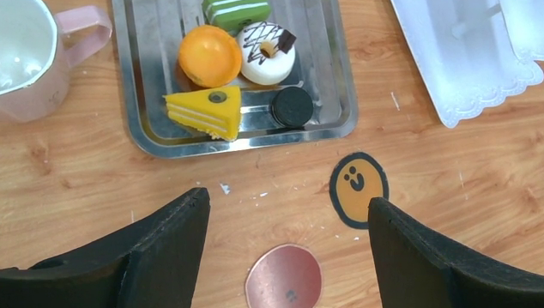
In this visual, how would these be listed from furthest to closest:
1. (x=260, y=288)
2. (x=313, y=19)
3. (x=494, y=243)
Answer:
1. (x=494, y=243)
2. (x=313, y=19)
3. (x=260, y=288)

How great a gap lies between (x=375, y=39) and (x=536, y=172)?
343 millimetres

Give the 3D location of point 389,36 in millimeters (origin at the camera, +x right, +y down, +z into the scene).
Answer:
(159, -159, 493)

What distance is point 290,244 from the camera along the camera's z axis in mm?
401

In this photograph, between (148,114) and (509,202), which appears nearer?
(148,114)

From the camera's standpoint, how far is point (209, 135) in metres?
0.386

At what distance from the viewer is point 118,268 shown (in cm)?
7.5

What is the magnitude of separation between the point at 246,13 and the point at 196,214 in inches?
12.19

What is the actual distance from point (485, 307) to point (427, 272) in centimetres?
2.5

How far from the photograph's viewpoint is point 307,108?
0.416 metres

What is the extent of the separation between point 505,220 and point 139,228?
1.867 feet

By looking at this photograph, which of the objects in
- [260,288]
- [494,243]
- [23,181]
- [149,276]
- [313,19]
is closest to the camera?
[149,276]

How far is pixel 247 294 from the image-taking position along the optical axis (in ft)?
1.239

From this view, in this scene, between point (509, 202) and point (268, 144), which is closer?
point (268, 144)

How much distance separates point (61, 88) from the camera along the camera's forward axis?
0.298m

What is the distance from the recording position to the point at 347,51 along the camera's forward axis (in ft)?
1.492

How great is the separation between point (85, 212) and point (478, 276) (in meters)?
0.342

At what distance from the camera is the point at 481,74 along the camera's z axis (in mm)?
540

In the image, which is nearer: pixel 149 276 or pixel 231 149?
pixel 149 276

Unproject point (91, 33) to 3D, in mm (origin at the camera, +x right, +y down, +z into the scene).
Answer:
(-148, -99, 310)

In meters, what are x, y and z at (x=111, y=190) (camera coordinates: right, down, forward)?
(-0.149, 0.034, 0.349)

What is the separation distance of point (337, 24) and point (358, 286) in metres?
0.315

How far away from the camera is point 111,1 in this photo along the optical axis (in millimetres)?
367
